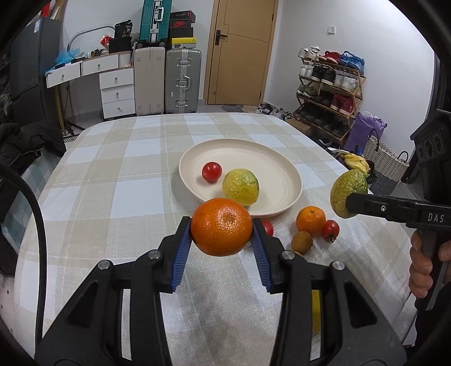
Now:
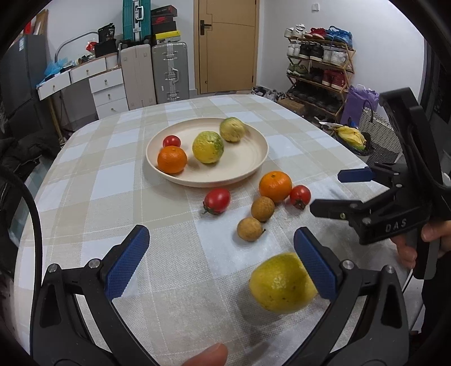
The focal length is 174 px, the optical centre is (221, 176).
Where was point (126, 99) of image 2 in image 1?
[133, 100]
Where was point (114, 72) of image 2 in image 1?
[125, 71]
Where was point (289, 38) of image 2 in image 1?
[302, 58]
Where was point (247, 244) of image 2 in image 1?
hidden
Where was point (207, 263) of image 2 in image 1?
[255, 295]
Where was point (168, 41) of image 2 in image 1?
[183, 47]
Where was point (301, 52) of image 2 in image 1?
[313, 74]
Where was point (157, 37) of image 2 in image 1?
[173, 41]
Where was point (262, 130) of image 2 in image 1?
[287, 157]
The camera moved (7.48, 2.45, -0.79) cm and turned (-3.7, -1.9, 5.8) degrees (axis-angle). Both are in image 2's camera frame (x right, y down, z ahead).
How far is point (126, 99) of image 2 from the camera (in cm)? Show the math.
Same point in image 1: (133, 100)
Lens distortion: too large to triangulate
Depth by eye ≈ 171.1 cm
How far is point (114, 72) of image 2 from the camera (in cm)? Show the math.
Same point in image 1: (125, 71)
Lens distortion: too large to triangulate
Depth by eye ≈ 142.3 cm
